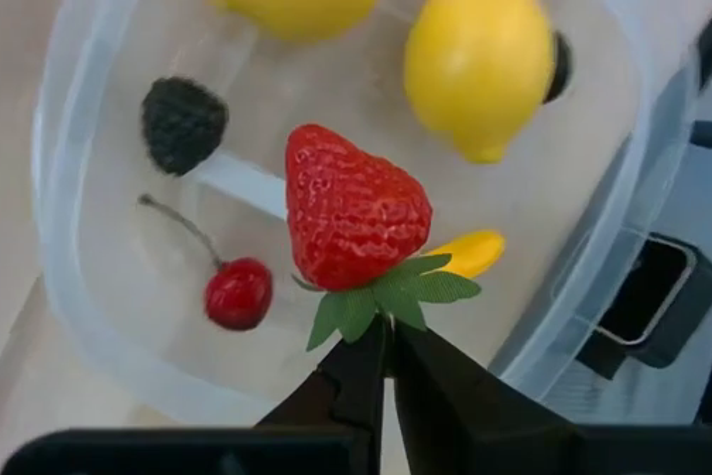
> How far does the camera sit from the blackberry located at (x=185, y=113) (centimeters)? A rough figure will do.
13 centimeters
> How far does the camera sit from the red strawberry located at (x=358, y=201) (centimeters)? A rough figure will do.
10 centimeters
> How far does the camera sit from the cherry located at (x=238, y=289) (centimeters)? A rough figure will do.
16 centimeters
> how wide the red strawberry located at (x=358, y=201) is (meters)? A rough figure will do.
0.03 meters
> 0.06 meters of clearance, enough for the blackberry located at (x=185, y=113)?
yes
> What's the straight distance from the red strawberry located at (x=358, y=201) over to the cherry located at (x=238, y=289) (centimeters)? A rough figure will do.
7 centimeters
